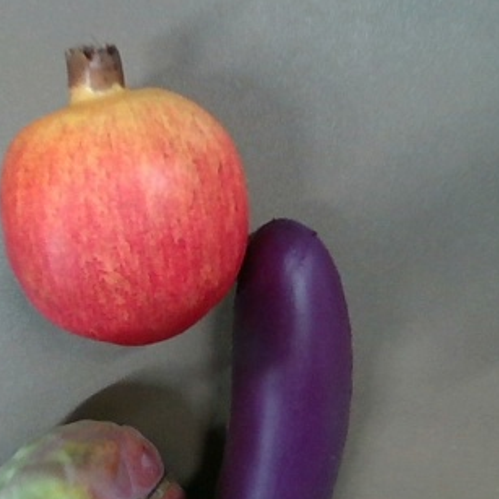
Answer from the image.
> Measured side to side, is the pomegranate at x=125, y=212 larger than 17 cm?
no
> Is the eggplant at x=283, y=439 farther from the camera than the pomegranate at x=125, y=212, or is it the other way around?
the eggplant
